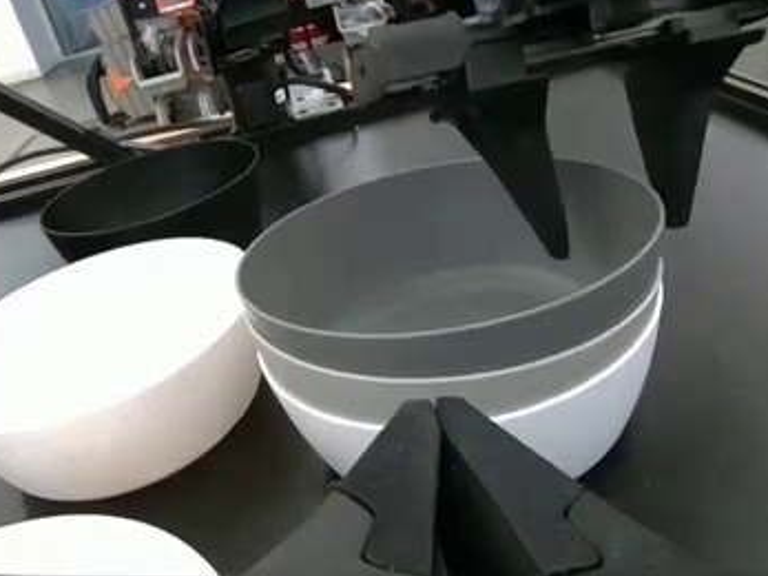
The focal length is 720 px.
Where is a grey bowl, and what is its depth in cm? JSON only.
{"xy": [406, 282], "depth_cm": 33.5}
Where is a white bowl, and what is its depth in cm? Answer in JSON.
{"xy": [27, 399], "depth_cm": 35.6}
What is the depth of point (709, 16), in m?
0.26
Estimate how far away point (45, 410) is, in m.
0.36
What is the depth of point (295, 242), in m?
0.30
